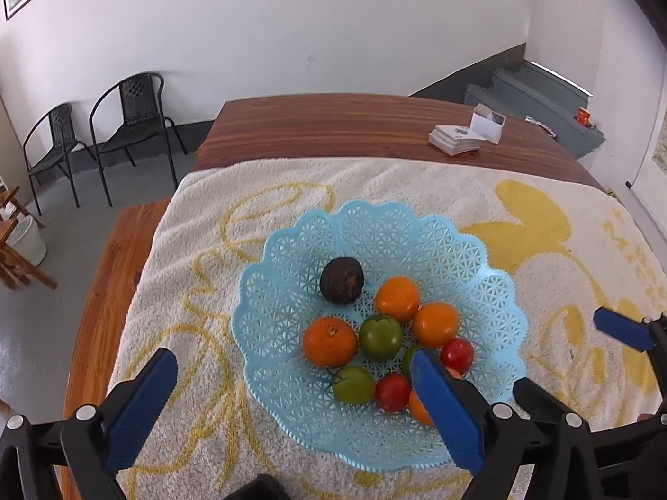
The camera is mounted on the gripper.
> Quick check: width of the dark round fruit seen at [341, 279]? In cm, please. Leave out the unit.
3.8
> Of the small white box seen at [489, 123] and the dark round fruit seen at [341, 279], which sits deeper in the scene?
small white box
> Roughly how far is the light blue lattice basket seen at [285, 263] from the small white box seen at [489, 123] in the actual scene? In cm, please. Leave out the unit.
56.7
